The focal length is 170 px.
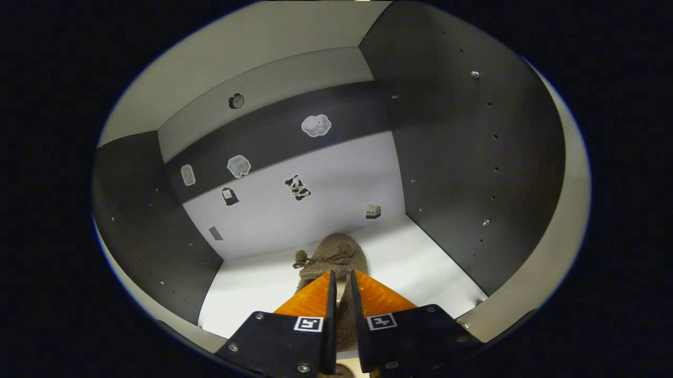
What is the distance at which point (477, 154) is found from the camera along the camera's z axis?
0.116 metres

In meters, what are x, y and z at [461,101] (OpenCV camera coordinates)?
(0.119, -0.100, 0.103)

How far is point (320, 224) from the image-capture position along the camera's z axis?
1.163ft

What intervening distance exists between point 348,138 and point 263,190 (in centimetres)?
19.6

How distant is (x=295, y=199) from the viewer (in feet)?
1.055

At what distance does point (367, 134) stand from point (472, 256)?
0.286m

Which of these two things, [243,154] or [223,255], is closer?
[243,154]

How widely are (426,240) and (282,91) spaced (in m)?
0.409

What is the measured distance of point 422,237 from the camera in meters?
0.289

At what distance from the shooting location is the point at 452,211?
7.47 inches

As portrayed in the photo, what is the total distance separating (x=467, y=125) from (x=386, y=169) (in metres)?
0.213

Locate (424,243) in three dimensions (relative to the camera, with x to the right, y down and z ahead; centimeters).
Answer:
(16.3, 10.7, 27.2)

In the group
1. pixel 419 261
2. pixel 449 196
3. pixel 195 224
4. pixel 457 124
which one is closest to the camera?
pixel 457 124

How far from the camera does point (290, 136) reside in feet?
0.889

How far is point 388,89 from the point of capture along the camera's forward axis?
8.70 inches

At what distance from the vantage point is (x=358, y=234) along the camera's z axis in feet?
1.176

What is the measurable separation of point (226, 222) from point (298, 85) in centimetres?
35.2

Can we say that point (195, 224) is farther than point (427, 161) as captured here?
Yes

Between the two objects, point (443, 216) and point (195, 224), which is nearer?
point (443, 216)

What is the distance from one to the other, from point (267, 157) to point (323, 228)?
20.3cm

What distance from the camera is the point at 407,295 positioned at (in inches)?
7.29

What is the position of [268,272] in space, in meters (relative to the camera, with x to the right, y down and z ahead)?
(-0.148, 0.194, 0.304)

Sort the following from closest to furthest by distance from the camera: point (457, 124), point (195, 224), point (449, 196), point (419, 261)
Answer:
1. point (457, 124)
2. point (449, 196)
3. point (419, 261)
4. point (195, 224)
